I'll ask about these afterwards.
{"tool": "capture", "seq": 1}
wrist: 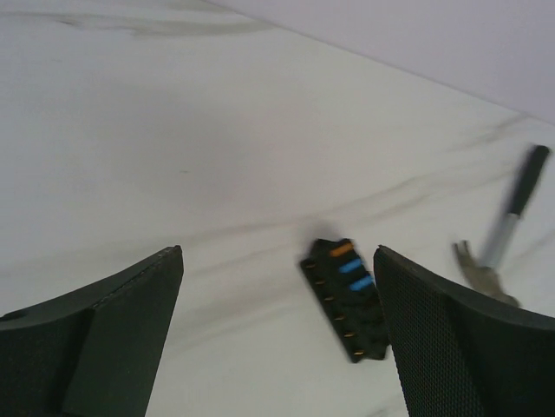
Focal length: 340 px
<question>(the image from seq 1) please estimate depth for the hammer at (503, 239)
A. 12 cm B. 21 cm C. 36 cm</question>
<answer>C.</answer>
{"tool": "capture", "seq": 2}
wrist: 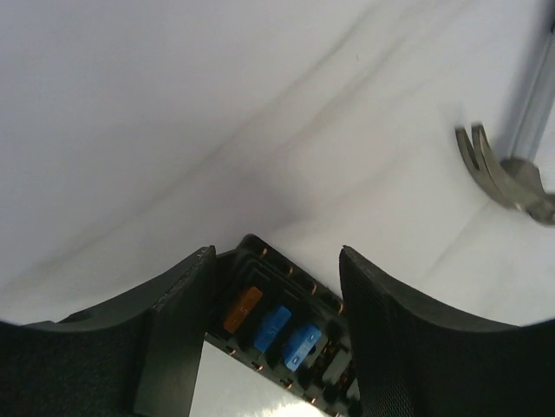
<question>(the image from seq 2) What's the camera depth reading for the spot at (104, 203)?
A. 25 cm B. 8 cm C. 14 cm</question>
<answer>C.</answer>
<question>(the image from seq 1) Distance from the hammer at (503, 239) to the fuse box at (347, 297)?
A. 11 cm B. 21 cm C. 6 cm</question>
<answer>B.</answer>
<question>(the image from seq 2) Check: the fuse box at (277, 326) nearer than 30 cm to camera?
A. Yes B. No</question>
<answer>A.</answer>
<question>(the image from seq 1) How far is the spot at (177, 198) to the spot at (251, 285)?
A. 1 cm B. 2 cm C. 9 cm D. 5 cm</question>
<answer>C.</answer>
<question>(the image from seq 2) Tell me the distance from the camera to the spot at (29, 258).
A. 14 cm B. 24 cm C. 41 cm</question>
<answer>A.</answer>
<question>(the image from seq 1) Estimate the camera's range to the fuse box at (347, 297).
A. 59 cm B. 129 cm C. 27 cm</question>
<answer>C.</answer>
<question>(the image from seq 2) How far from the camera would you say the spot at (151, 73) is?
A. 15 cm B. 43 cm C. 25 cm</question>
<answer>A.</answer>
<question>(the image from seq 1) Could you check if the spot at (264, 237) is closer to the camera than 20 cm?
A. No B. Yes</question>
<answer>A.</answer>
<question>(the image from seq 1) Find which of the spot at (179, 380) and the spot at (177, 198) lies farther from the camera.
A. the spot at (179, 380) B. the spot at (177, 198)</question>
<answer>B.</answer>
